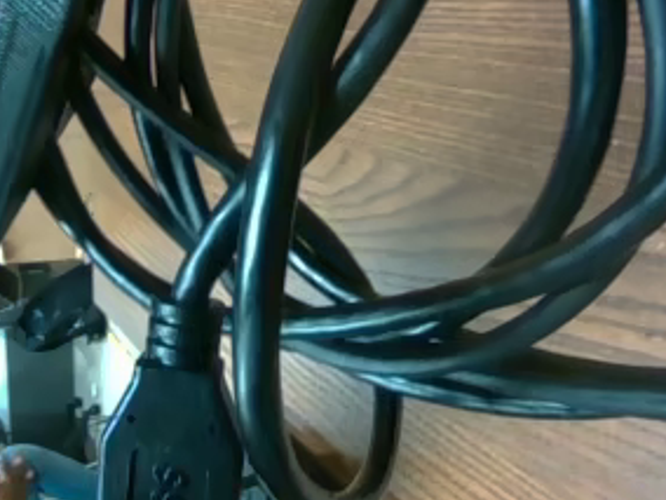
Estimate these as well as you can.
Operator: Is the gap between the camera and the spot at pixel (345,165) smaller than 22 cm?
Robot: no
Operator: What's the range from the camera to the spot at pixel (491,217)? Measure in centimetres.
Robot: The spot at pixel (491,217) sits about 36.5 cm away.
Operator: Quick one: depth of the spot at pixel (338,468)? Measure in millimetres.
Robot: Around 484 mm.
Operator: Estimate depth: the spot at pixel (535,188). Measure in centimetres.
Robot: Approximately 34.4 cm.
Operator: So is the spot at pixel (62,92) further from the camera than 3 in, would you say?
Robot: yes
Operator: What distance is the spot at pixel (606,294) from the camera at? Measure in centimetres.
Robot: It's roughly 31.9 cm from the lens.
